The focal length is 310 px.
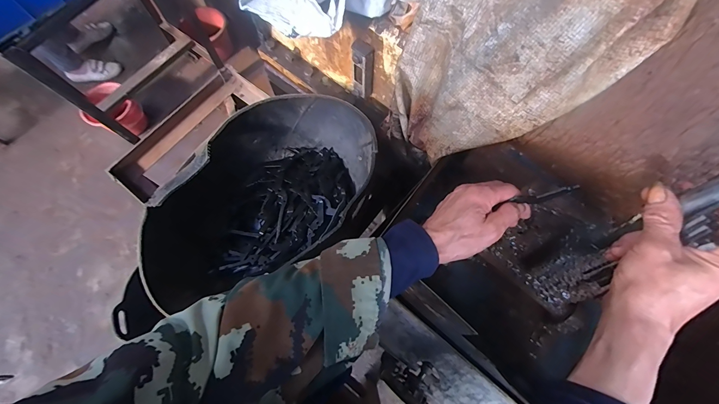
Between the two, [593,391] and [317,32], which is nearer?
[593,391]

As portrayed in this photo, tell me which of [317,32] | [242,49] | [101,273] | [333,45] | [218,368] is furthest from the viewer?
[242,49]

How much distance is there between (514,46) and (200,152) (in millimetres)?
489

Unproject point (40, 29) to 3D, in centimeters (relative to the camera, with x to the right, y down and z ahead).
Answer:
(-95.3, -51.7, 92.3)

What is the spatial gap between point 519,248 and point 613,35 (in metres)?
0.300

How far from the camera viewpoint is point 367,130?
1.849 ft

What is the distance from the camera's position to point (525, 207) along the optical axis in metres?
0.354

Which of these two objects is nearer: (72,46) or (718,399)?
(718,399)

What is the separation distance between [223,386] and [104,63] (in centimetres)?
212.6

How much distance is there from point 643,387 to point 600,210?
0.228 m

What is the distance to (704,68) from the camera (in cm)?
27.5

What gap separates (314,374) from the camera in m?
0.303

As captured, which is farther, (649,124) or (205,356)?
(649,124)

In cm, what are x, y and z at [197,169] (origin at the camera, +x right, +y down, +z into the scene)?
(-27.4, -5.5, 52.4)

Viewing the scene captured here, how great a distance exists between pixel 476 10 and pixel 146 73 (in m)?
1.625

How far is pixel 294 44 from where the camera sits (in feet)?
2.193

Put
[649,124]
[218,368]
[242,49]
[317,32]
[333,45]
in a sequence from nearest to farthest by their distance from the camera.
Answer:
[218,368]
[649,124]
[317,32]
[333,45]
[242,49]

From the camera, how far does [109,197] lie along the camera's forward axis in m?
1.545

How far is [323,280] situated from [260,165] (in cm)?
47.6

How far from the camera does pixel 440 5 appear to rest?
333 mm

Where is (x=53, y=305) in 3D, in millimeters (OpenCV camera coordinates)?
(-1327, 448, 1340)

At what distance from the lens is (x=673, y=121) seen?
0.985ft

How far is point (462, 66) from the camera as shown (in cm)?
35.1
